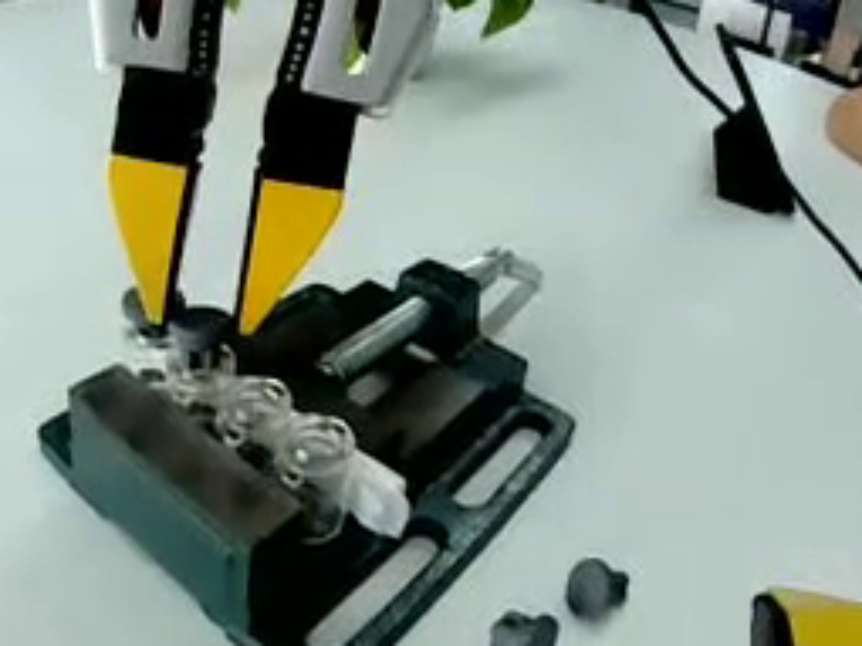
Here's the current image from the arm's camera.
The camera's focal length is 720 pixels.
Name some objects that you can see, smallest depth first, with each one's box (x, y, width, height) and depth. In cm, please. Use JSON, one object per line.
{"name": "dark grey rubber stopper", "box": [169, 304, 64, 61], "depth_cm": 18.8}
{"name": "dark grey rubber stopper", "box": [565, 558, 64, 64], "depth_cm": 19.0}

